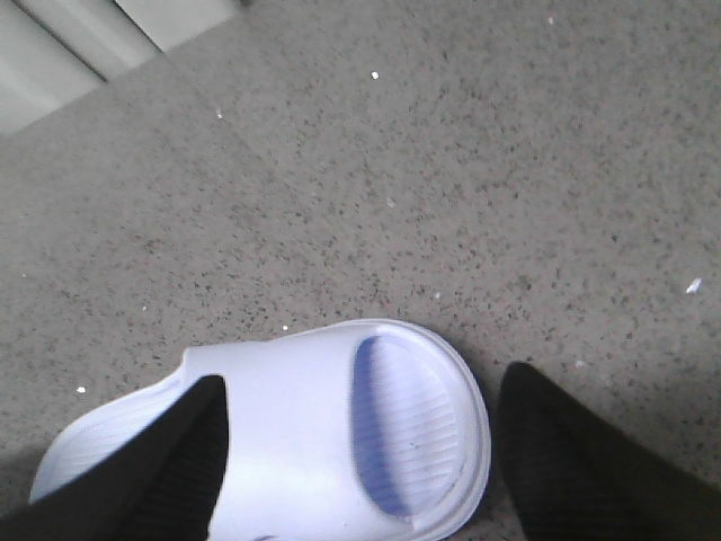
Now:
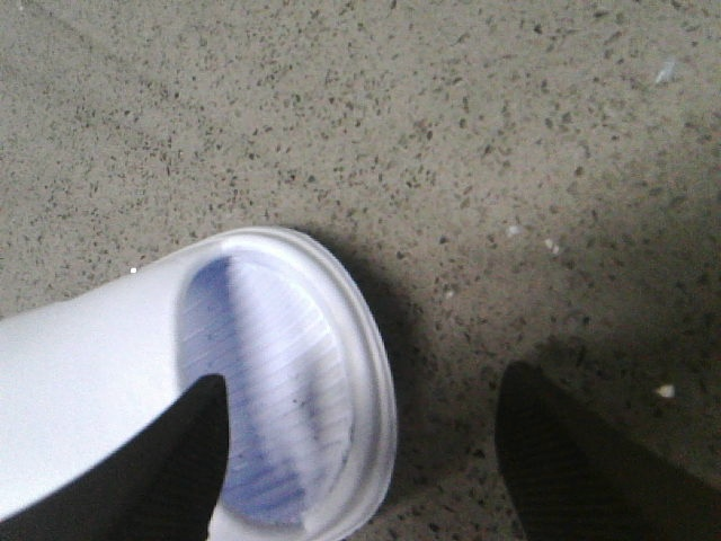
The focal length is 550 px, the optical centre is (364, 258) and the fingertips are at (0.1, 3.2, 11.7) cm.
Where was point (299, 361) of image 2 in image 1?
[419, 417]
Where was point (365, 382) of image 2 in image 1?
[472, 439]
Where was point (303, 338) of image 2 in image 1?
[425, 402]
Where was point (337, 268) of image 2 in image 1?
[461, 362]
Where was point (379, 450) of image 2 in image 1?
[475, 483]
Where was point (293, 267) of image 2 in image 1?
[428, 353]
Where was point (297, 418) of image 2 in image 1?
[412, 455]
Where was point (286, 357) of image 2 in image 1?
[409, 413]
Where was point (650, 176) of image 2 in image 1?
[675, 349]
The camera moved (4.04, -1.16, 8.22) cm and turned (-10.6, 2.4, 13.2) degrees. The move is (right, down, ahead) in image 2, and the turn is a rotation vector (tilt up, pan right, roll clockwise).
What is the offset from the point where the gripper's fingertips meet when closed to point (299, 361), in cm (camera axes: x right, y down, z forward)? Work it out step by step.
Same point in image 1: (419, 417)
Lens distortion: small
With the camera's turn undone = (419, 417) rotated by (10.6, -2.4, -13.2) degrees = (417, 298)
Parallax in x = 417 - 299 = 118 px
Pixels from centre = 417 - 364 = 53 px
Depth = (focal length × move right - pixels from centre × move ahead) / parallax = (550 × 4.04 - 53 × 8.22) / 118 = (2222 - 435.66) / 118 = 1786.34 / 118 = 15.1 cm
Right of the camera = (x - centre x) × depth / focal length = (299 - 364) × 15.1 / 550 = -1.8 cm
Down from the camera = (y - centre y) × depth / focal length = (361 - 258) × 15.1 / 550 = 2.8 cm
From the fingertips = (right, down, depth) - fingertips = (-1.8, 2.8, 15.1) - (0.1, 3.2, 11.7) = (-1.9, -0.4, 3.4) cm
Is that point where the fingertips would close? no
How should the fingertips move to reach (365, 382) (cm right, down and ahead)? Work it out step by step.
Same point in image 1: (472, 439)
Lens distortion: small
With the camera's turn undone = (472, 439) rotated by (10.6, -2.4, -13.2) degrees = (470, 306)
Parallax in x = 470 - 365 = 105 px
Pixels from centre = 470 - 364 = 106 px
Depth = (focal length × move right - pixels from centre × move ahead) / parallax = (550 × 4.04 - 106 × 8.22) / 105 = (2222 - 871.32) / 105 = 1350.68 / 105 = 12.9 cm
Right of the camera = (x - centre x) × depth / focal length = (365 - 364) × 12.9 / 550 = 0.0 cm
Down from the camera = (y - centre y) × depth / focal length = (382 - 258) × 12.9 / 550 = 2.9 cm
From the fingertips = (right, down, depth) - fingertips = (0.0, 2.9, 12.9) - (0.1, 3.2, 11.7) = (-0.1, -0.3, 1.2) cm
Is that point where the fingertips would close? maybe
